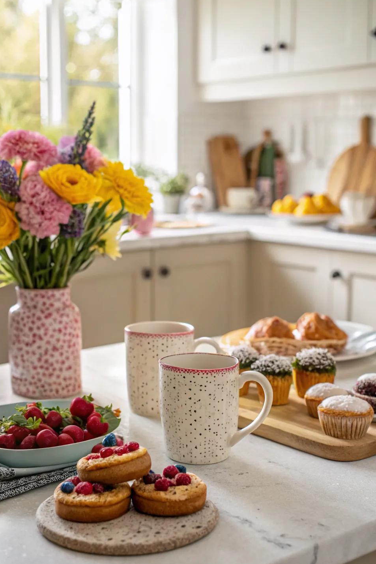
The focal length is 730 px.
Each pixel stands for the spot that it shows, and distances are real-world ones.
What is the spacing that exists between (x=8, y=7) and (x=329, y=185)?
1747mm

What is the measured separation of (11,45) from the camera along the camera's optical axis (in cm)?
347

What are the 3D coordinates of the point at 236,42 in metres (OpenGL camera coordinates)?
(0.23, 1.15, -3.50)

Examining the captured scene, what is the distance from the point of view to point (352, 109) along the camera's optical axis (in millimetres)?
3503

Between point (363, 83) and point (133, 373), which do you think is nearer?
point (133, 373)

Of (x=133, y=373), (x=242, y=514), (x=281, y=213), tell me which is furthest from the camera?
(x=281, y=213)

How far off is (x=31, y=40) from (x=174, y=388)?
3042 millimetres

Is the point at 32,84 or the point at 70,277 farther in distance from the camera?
the point at 32,84

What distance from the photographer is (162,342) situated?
1082 mm

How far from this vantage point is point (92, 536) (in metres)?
0.71

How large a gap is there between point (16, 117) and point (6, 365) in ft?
7.61

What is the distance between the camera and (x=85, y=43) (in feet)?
12.1

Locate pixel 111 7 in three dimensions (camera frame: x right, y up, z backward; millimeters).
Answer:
(-398, 1437, -3800)

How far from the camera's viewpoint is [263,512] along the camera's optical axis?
2.57 feet

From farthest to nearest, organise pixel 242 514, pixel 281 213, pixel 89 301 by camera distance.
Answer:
pixel 281 213 > pixel 89 301 > pixel 242 514

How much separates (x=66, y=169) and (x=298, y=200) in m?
2.77

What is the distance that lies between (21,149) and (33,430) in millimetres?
481

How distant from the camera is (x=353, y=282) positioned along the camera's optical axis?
2840 millimetres

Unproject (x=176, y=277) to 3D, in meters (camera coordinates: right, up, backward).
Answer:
(-0.05, 0.02, -3.06)

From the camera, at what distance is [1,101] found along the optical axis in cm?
346

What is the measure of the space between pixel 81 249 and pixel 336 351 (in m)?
0.51

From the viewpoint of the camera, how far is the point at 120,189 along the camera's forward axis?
1.18 meters

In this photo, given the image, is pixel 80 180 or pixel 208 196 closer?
pixel 80 180
